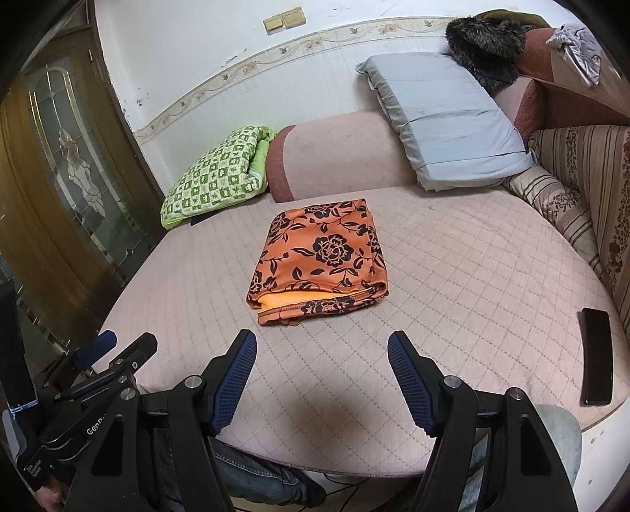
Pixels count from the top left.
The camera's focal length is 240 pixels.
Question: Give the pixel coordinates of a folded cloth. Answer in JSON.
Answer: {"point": [320, 262]}

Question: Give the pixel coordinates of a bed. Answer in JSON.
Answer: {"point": [473, 276]}

